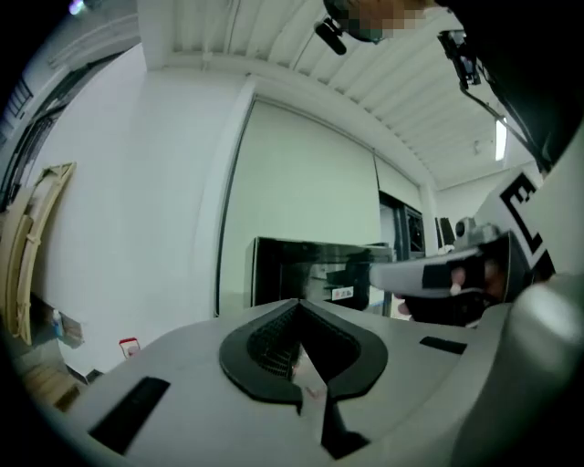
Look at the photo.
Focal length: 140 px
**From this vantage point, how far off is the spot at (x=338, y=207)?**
The depth of the spot at (x=338, y=207) is 1264 millimeters.

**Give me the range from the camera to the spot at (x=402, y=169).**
The z-distance from the camera to the spot at (x=402, y=169) is 2022 millimeters.

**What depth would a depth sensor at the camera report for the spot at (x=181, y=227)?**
The spot at (x=181, y=227) is at a depth of 603 millimeters.

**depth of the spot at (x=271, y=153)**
Seen from the camera, the spot at (x=271, y=153) lies at a depth of 1055 millimeters.

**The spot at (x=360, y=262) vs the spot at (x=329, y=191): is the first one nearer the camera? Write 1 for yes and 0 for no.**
1

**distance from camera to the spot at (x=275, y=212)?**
The spot at (x=275, y=212) sits 999 millimeters from the camera.

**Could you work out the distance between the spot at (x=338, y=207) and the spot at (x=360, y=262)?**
The actual distance between the spot at (x=338, y=207) and the spot at (x=360, y=262) is close to 1046 millimeters.

